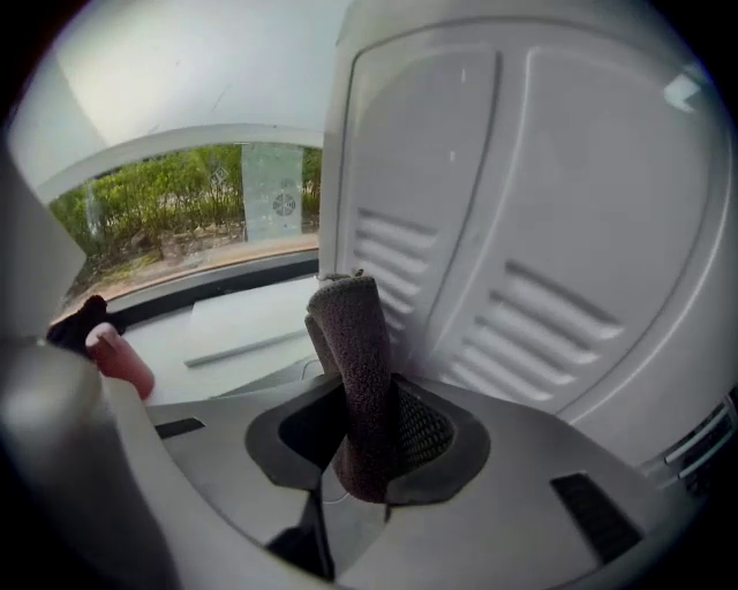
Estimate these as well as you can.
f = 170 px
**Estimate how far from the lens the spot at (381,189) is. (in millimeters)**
Close to 89 millimeters.

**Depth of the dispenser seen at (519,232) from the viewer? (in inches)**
Estimated at 2.0 inches.

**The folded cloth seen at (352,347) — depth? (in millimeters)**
Looks like 93 millimeters.

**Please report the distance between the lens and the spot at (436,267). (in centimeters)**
It's roughly 8.2 centimeters from the lens.

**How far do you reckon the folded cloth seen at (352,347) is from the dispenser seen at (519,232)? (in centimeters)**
approx 9.4 centimeters

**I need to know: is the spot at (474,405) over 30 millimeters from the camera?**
Yep

